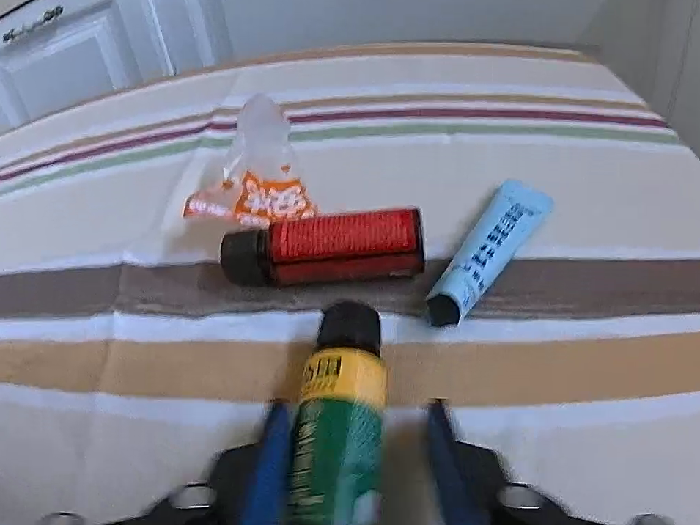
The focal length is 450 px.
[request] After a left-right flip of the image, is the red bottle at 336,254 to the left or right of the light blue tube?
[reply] right
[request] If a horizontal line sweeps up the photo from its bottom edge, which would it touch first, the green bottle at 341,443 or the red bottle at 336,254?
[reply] the green bottle
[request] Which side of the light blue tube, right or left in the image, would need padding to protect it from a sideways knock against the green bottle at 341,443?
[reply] left
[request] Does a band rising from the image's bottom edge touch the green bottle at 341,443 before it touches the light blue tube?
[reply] yes
